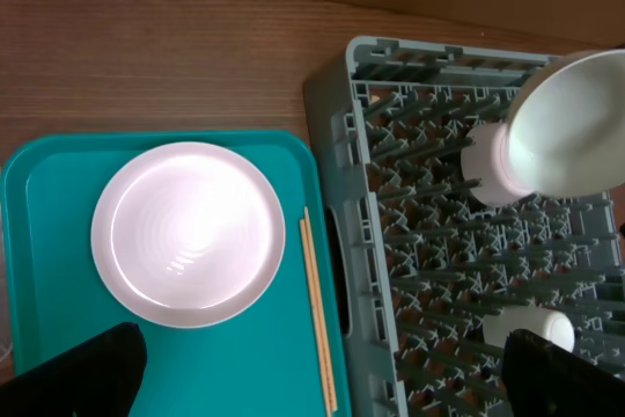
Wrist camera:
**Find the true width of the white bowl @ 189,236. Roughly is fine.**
Approximately 19 cm.

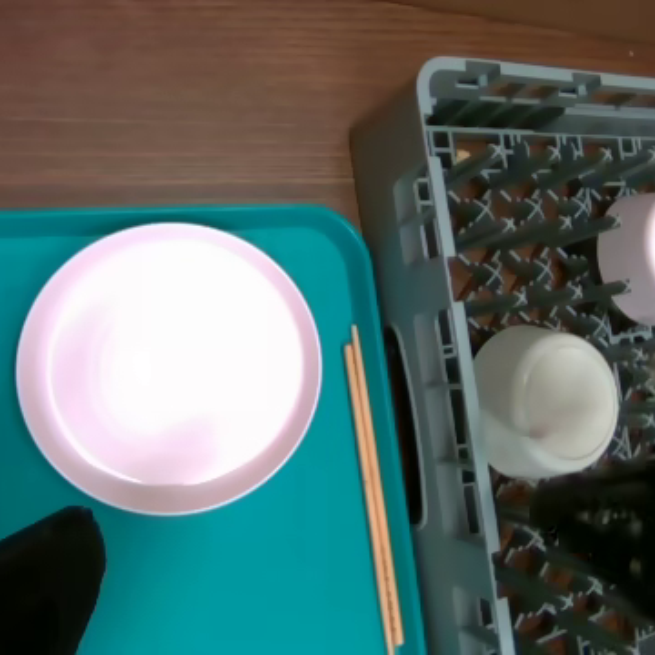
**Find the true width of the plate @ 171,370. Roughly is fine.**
Approximately 19 cm.

